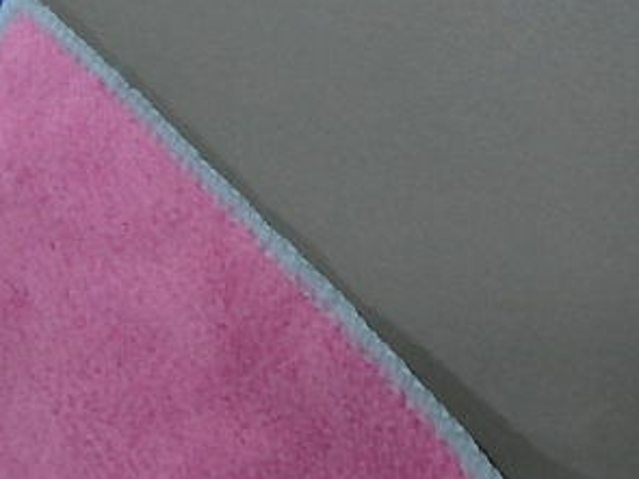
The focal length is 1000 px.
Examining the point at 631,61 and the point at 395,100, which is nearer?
the point at 631,61

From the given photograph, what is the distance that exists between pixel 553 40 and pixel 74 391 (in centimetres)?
14.1

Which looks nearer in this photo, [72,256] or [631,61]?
[631,61]

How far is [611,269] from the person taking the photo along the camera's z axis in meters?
0.19

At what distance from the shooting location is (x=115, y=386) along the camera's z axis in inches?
9.68

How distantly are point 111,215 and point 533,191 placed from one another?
0.11 metres

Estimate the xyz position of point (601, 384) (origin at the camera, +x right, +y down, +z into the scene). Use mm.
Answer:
(54, 28, 188)

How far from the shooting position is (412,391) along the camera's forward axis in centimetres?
20.6

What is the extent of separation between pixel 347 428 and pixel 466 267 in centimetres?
4.2

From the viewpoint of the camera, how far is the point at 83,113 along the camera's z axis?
264 millimetres

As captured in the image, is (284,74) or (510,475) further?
(284,74)

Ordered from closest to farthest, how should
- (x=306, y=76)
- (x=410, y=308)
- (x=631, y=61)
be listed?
(x=631, y=61), (x=410, y=308), (x=306, y=76)

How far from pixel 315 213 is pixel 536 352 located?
61 millimetres

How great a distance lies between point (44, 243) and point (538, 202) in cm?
13.0

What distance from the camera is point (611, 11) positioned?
0.637 ft

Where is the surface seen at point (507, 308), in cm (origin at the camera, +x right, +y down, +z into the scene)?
(3.8, 1.4, 20.0)

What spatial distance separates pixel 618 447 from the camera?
185 mm

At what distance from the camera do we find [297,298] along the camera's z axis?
0.22 meters

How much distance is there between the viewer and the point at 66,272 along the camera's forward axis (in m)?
0.26

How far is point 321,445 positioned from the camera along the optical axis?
21.5cm

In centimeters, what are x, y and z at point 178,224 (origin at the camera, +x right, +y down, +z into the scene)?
(-3.3, -0.4, 24.3)

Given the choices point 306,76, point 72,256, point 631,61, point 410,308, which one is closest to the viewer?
point 631,61
